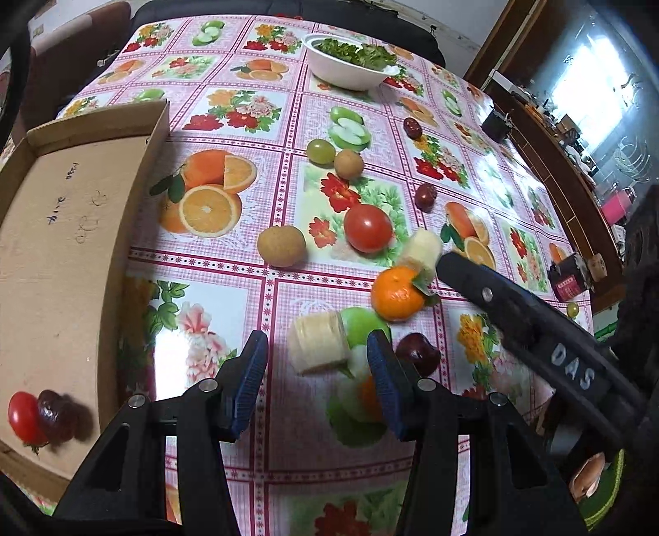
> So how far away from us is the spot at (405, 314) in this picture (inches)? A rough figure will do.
about 6 in
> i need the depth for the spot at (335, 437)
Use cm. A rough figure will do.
about 12 cm
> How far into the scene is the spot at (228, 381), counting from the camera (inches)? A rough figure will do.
about 3 in
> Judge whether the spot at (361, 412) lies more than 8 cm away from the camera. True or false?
true
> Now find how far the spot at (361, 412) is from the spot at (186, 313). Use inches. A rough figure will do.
about 5 in
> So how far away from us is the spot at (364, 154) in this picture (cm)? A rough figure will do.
about 23 cm
